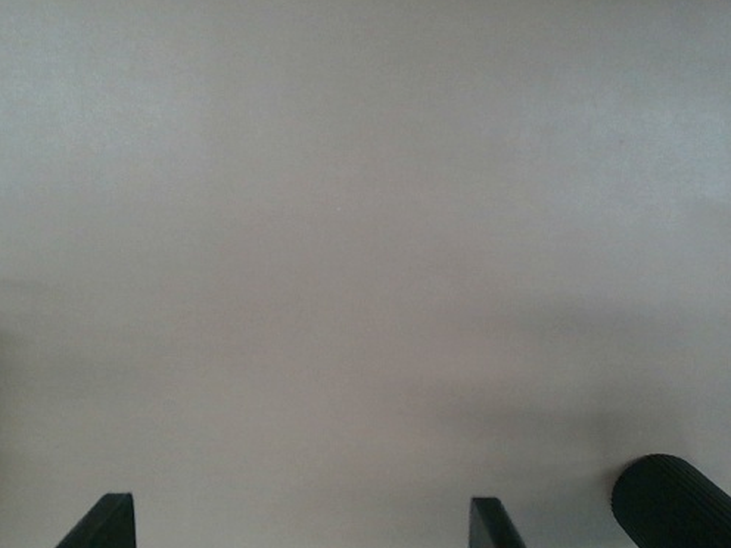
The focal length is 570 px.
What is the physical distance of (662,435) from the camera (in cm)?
57.8

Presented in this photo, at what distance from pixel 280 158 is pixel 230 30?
0.115 m

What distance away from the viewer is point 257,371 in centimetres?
54.5

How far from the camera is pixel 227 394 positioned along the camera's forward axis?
1.796ft

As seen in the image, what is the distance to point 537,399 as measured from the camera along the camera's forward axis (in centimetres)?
56.4

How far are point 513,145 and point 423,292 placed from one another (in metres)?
0.155

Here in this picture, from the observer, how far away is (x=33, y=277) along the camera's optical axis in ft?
1.705

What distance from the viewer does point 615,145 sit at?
52.7 centimetres

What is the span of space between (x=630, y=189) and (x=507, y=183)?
0.114 m

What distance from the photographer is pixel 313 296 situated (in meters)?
0.536

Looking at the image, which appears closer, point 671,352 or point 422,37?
point 422,37

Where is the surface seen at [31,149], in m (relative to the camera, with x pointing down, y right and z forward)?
(-0.111, -0.298, 0.501)

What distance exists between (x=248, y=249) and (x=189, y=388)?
149 millimetres

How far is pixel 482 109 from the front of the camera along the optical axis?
1.692 ft

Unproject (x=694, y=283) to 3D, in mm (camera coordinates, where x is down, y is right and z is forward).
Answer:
(10, 314, 553)

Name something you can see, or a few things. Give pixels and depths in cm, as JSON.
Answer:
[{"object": "black ribbed cylinder", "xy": [705, 534], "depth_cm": 46.5}]

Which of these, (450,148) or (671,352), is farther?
(671,352)
